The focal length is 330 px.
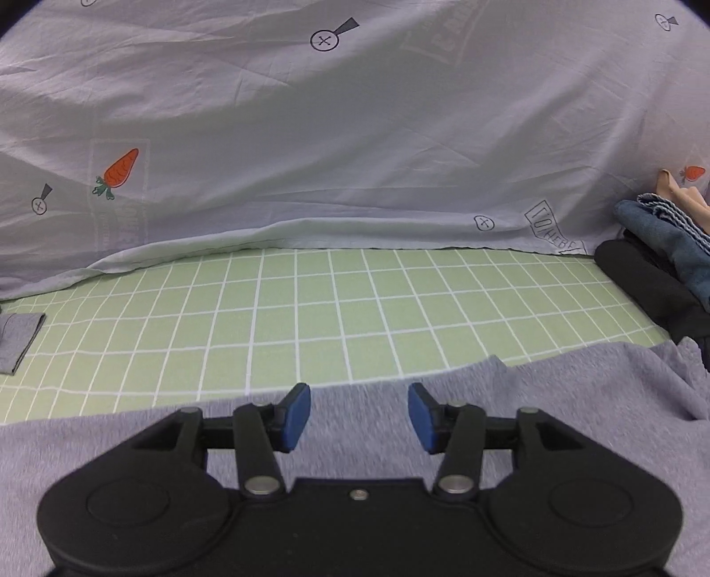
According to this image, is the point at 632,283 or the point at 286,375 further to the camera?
the point at 632,283

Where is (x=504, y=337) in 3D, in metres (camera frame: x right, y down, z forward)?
(0.126, 0.026, 0.274)

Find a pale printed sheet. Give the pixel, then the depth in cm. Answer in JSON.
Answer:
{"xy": [355, 133], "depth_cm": 32.3}

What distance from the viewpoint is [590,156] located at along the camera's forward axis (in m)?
0.318

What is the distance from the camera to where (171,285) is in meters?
0.318

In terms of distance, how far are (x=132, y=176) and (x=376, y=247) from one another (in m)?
0.302

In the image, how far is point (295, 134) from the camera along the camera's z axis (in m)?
0.311

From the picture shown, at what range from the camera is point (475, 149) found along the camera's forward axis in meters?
0.339

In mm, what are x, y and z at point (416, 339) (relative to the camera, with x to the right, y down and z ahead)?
(45, 25, 271)

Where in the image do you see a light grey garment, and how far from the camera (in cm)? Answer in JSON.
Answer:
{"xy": [510, 399], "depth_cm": 21.2}

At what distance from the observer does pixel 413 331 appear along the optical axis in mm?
279

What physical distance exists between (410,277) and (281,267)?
0.448 feet

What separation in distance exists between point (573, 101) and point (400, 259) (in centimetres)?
30.1

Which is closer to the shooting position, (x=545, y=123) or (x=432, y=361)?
(x=432, y=361)

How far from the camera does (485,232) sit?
1.287 feet

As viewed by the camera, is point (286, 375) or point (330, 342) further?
point (330, 342)

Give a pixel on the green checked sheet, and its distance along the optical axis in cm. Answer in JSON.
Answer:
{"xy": [311, 310], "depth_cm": 29.4}

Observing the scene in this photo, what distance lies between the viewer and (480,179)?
362 millimetres

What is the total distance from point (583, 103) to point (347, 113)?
291 mm

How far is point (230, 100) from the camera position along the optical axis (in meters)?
0.267
